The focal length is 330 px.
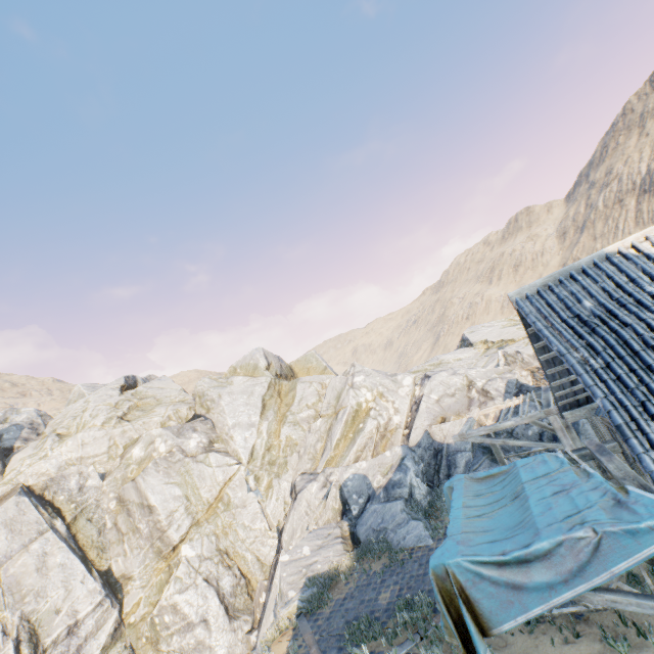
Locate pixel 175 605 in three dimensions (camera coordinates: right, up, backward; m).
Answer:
(-8.26, -15.16, -17.80)

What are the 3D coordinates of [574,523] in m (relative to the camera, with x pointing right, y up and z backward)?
(3.46, -2.75, -4.57)

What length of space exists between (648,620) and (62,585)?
1016 inches

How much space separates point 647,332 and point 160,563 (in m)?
25.1

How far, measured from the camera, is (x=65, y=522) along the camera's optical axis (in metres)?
20.8

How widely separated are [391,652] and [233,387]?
20.9m

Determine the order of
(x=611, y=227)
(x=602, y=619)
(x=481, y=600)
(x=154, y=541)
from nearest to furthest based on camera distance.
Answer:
1. (x=481, y=600)
2. (x=602, y=619)
3. (x=154, y=541)
4. (x=611, y=227)

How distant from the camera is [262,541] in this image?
19344 mm

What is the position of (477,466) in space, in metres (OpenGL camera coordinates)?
(7.01, -6.49, -15.20)

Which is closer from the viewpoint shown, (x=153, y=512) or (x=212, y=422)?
(x=153, y=512)

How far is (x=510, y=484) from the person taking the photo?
6586 millimetres

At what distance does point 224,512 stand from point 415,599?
1508cm

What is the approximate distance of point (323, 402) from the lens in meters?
23.7

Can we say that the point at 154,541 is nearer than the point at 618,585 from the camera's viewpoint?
No

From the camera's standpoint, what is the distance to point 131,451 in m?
23.5

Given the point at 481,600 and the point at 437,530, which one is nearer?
the point at 481,600

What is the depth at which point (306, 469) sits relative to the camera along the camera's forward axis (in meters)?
20.8

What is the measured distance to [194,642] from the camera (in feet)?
55.6

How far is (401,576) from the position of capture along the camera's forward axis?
10438 mm

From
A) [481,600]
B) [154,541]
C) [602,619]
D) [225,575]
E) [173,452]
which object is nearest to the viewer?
[481,600]

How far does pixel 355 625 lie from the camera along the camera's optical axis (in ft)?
29.7

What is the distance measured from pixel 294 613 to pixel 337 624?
1.90 m

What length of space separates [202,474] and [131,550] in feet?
18.8
